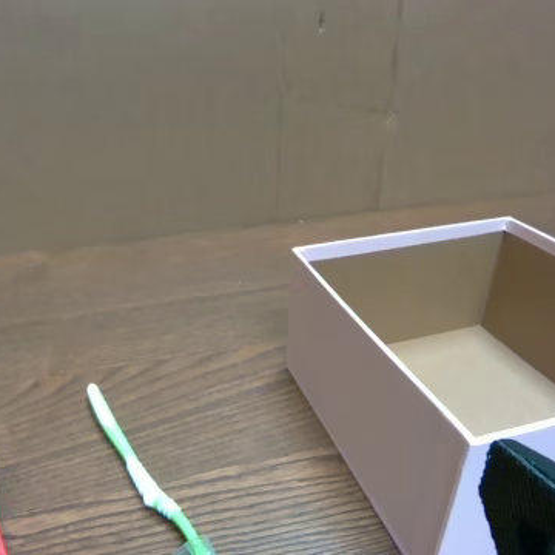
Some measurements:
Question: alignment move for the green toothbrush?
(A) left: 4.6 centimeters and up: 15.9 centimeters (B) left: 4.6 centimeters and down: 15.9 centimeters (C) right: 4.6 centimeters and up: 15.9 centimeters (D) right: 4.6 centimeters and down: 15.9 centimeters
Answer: (B) left: 4.6 centimeters and down: 15.9 centimeters

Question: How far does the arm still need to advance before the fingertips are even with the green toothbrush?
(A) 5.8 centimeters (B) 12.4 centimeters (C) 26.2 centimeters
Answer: (B) 12.4 centimeters

